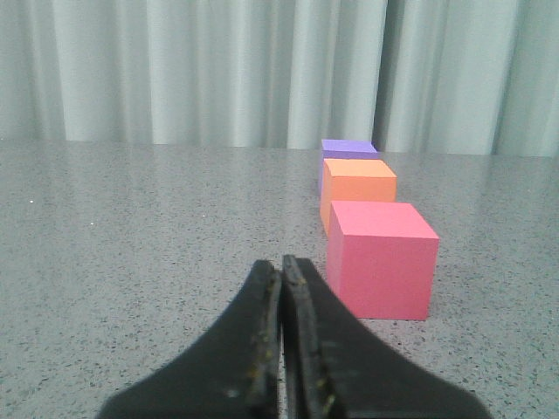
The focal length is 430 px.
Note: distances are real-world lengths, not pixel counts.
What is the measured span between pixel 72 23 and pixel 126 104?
143 millimetres

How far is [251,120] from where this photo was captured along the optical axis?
29.02 inches

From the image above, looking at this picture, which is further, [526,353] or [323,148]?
[323,148]

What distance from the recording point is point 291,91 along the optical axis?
0.721 metres

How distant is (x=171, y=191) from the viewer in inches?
20.09

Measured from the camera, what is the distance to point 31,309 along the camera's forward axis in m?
0.282

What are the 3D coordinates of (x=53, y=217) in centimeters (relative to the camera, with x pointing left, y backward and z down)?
(22.2, -42.4, 2.7)

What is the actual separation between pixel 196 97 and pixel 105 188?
279mm

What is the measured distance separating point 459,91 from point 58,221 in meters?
0.645

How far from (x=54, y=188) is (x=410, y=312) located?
16.51 inches

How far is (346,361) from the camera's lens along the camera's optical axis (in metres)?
0.069

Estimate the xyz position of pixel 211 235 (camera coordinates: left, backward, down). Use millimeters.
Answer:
(64, -400, 42)

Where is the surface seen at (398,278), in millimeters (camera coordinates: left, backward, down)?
(-76, -277, 57)

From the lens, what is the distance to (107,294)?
302 mm

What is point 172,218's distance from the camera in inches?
17.09

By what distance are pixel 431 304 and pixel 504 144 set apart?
1.957ft

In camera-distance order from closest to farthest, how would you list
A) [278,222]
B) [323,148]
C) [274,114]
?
[278,222] → [323,148] → [274,114]

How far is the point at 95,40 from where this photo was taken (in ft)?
2.270

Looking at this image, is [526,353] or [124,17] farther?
[124,17]

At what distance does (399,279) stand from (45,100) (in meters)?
0.693

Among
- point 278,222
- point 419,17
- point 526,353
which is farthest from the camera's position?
point 419,17

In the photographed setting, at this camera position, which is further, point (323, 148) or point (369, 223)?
point (323, 148)

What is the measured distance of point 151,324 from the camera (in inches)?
10.71
